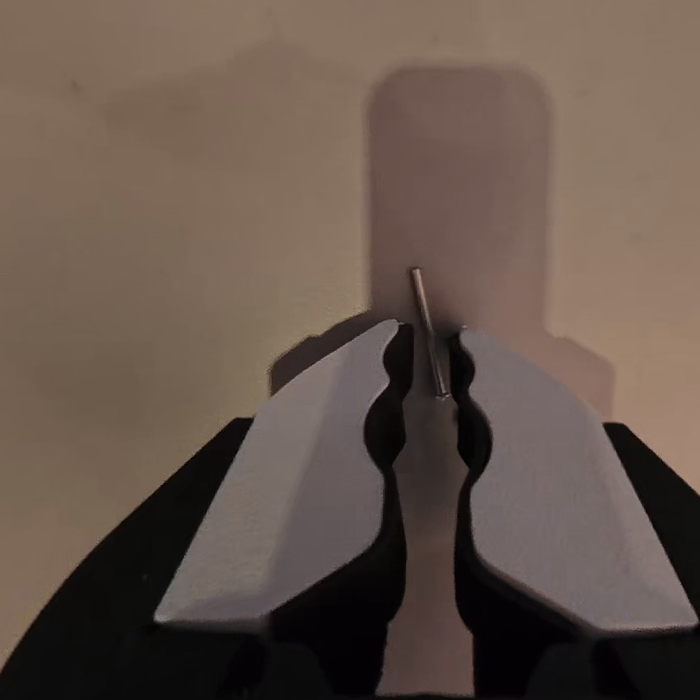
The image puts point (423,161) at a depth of 0.14 meters.
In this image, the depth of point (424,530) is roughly 0.15 meters.
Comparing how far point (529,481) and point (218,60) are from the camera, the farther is point (218,60).
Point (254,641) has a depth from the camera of 0.06 meters.
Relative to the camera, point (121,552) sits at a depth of 0.07 meters.
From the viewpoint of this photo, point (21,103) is 0.15 meters away.
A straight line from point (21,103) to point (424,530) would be 0.15 meters long.
